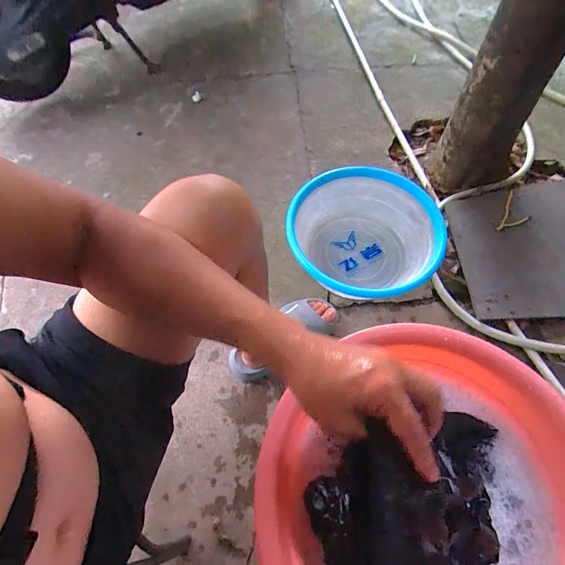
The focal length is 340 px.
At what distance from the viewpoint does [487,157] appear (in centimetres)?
96.7

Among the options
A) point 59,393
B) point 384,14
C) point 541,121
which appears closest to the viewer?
point 59,393

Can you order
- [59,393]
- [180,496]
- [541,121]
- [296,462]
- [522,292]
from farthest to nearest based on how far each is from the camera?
[541,121], [522,292], [180,496], [296,462], [59,393]

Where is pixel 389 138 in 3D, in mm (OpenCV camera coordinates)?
(382, -511, 1210)

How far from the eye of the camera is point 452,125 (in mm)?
979

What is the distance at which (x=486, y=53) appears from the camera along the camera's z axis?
0.807 metres

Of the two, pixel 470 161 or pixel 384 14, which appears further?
pixel 384 14

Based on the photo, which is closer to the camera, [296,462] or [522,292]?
[296,462]

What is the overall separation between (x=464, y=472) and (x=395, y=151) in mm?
1032

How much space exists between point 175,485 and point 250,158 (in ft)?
3.258

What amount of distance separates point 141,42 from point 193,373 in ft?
3.998

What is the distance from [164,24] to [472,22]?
4.878 ft

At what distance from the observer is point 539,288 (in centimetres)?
88.8

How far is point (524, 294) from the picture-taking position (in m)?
0.880

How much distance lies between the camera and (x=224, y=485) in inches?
27.80

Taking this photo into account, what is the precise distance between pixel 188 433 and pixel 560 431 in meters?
0.667

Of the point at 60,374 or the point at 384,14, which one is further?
the point at 384,14

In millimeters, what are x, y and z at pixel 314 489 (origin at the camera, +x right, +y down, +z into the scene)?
(45, 293, 481)

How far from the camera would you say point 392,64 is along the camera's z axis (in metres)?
1.482

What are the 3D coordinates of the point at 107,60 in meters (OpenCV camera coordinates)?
(-0.650, -0.826, 1.266)

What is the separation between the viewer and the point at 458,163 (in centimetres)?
102.2

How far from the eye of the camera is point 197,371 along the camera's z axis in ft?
2.680

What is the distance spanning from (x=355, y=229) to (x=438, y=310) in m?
0.327
